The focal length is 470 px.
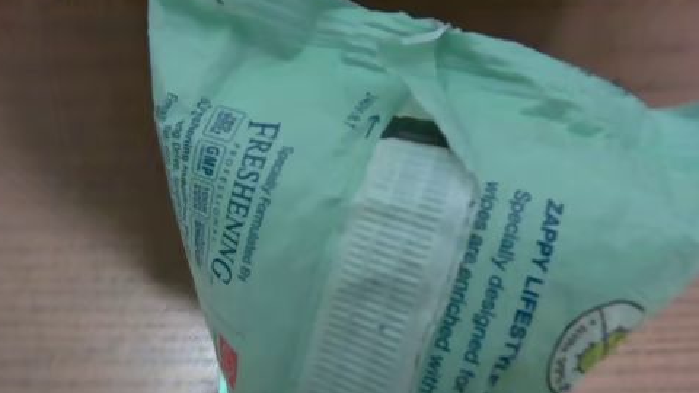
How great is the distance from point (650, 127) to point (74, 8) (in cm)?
9.0

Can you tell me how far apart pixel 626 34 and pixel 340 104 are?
54mm

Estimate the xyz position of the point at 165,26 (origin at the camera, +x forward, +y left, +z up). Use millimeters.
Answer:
(69, 27, 25)

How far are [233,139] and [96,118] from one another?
35mm

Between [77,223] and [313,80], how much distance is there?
0.182 feet

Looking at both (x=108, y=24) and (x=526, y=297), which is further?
(x=108, y=24)

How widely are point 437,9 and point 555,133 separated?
3.0 cm

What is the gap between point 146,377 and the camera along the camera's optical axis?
0.101 meters

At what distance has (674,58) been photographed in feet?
0.280

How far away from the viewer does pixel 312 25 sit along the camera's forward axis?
0.235 ft

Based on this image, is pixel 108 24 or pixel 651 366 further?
pixel 651 366

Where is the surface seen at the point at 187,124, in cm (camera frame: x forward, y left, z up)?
(6.5, 2.2, 1.0)

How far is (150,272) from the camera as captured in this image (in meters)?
0.092

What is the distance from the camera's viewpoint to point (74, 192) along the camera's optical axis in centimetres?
8.6

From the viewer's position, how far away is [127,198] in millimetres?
87

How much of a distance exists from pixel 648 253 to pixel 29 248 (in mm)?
103

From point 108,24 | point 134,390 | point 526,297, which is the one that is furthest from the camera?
point 134,390

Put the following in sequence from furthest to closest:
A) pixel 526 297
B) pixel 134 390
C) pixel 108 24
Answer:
pixel 134 390 > pixel 108 24 > pixel 526 297

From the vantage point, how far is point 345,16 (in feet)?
0.241

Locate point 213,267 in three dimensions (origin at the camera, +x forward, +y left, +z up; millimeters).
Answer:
(62, 18, -9)

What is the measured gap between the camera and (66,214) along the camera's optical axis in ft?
0.286

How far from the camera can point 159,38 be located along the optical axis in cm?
6.8
